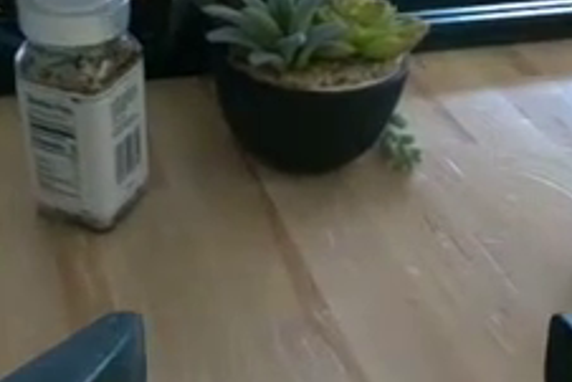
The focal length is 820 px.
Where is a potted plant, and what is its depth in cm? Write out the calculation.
Pixel: (312, 41)
Edge pixels: (209, 35), (427, 28)
Apparent span = √((427 − 209)² + (35 − 28)²) = 218 px
Real span ≈ 10.7 cm
Depth = focal length × real span / apparent span = 820 × 10.7 / 218 = 40.2 cm
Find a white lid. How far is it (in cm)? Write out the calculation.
Pixel: (69, 3)
Edge pixels: (18, 10), (127, 10)
Apparent span = 127 − 18 = 109 px
Real span ≈ 4.3 cm
Depth = focal length × real span / apparent span = 820 × 4.3 / 109 = 32.3 cm
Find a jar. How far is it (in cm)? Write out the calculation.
Pixel: (82, 61)
Edge pixels: (19, 103), (143, 98)
Apparent span = √((143 − 19)² + (103 − 98)²) = 124 px
Real span ≈ 5.4 cm
Depth = focal length × real span / apparent span = 820 × 5.4 / 124 = 35.7 cm
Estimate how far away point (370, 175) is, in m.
0.431
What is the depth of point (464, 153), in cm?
45.4
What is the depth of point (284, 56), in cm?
37.8
